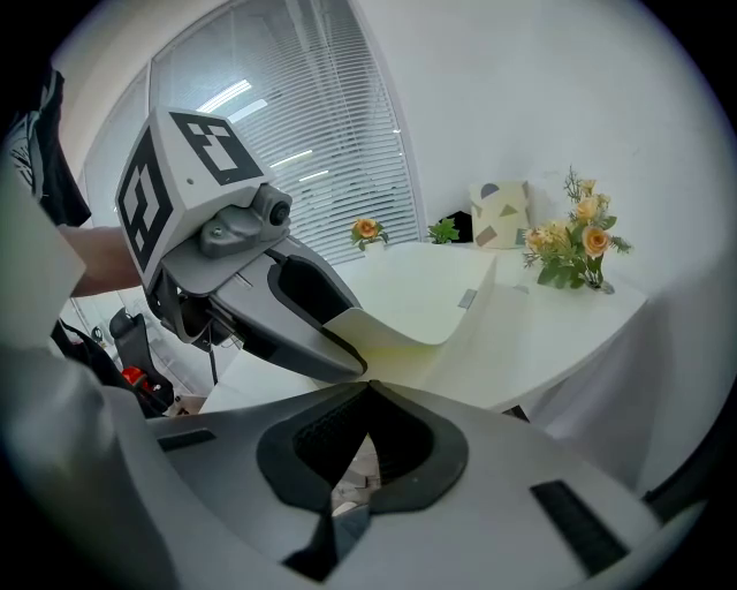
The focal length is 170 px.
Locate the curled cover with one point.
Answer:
(426, 288)

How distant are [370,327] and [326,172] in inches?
25.85

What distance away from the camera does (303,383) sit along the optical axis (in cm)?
19.7

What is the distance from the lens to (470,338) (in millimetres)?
196

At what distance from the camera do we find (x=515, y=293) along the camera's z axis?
0.239 m

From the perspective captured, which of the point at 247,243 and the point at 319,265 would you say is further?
the point at 319,265

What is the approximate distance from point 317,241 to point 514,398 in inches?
27.67

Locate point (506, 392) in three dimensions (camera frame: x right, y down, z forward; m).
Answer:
(0.125, 0.090, 0.123)

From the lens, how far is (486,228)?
41.9 cm

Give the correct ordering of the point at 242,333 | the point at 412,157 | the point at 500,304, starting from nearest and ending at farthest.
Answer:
the point at 242,333 → the point at 500,304 → the point at 412,157

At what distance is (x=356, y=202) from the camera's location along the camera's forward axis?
0.600 metres

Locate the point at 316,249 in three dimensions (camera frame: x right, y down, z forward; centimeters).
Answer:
(-21.4, -18.2, 66.6)

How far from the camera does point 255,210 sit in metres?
0.101

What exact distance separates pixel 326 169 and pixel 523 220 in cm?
64.8

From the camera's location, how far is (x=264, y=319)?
0.084 metres

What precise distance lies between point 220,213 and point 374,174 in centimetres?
62.9

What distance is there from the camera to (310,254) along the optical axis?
146 millimetres

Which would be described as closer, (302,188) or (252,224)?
(252,224)
